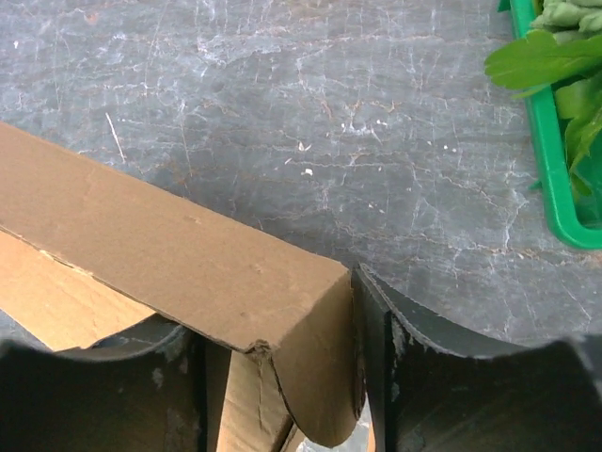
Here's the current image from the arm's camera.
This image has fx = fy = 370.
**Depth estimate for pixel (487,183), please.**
28.9 centimetres

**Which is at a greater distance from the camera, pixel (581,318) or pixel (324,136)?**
Pixel (324,136)

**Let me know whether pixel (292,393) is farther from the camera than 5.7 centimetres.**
Yes

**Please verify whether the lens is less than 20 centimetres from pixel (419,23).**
No

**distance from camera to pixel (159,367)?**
6.5 centimetres

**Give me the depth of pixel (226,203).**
35.5 centimetres

